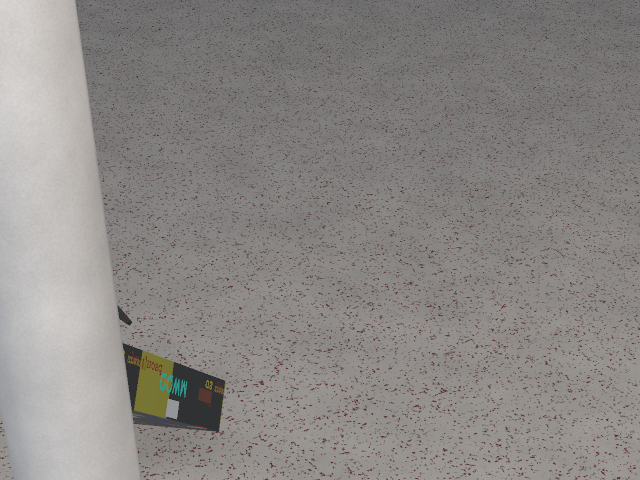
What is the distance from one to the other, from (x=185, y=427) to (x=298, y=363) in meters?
0.156

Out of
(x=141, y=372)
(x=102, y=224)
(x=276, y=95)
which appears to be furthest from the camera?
(x=276, y=95)

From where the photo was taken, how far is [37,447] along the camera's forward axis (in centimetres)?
42.2

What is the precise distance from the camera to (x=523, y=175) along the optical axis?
1372 mm

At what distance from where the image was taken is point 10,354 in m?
0.409

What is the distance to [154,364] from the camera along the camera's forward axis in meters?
0.770

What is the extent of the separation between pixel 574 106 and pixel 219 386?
870 millimetres

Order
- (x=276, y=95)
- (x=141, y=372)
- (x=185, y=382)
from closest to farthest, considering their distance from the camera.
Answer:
(x=141, y=372)
(x=185, y=382)
(x=276, y=95)

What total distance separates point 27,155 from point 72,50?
0.037 metres

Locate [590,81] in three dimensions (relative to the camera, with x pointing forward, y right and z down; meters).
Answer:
(1.677, 0.385, -0.225)

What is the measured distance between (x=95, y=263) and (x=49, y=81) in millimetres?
67

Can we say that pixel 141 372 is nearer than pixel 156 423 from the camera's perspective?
Yes

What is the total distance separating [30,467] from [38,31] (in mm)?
162

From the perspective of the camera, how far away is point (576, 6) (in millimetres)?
2020

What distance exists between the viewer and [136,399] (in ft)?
2.450

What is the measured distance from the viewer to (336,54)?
1.736 meters

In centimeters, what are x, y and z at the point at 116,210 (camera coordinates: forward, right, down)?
(124.6, -21.5, -3.1)

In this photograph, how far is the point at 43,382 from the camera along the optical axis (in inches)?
16.17

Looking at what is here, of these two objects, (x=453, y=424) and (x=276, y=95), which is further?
(x=276, y=95)

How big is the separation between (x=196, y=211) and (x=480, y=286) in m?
0.318

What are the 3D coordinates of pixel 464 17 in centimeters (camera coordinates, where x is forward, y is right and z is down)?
(193.3, 23.7, -36.5)

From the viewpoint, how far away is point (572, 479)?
87.7 centimetres
